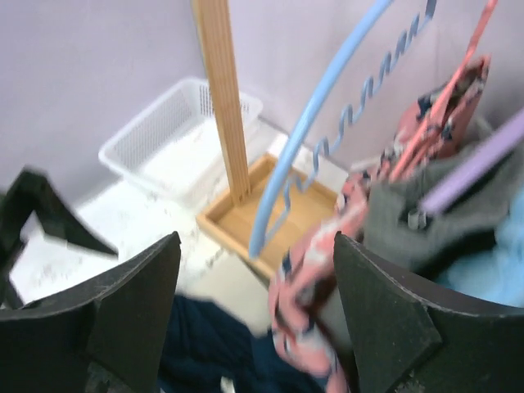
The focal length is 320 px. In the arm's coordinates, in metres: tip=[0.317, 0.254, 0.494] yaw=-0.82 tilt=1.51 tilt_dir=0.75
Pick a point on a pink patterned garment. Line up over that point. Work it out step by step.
Pink patterned garment: pixel (303, 284)
Going straight down, the gripper lands at: (268, 373)
Gap right in the picture ≈ 0.031 m
Gap up in the picture ≈ 0.018 m
Picture right, in the arm's axes = (cos(yaw), sin(yaw)) = (cos(-0.82), sin(-0.82)) = (0.682, -0.731)
Picture up, in the arm's axes = (-sin(yaw), cos(yaw)) = (0.731, 0.682)
Move = gap right · picture right + gap up · picture up = 0.031 · (0.682, -0.731) + 0.018 · (0.731, 0.682) = (0.034, -0.010) m
New position = tip + move = (0.317, 0.254) + (0.034, -0.010) = (0.351, 0.244) m
Length of the move = √(0.034² + (-0.010)²) = 0.035 m
Lined up before the move (within 0.02 m)? 0.035 ≥ 0.02, so no
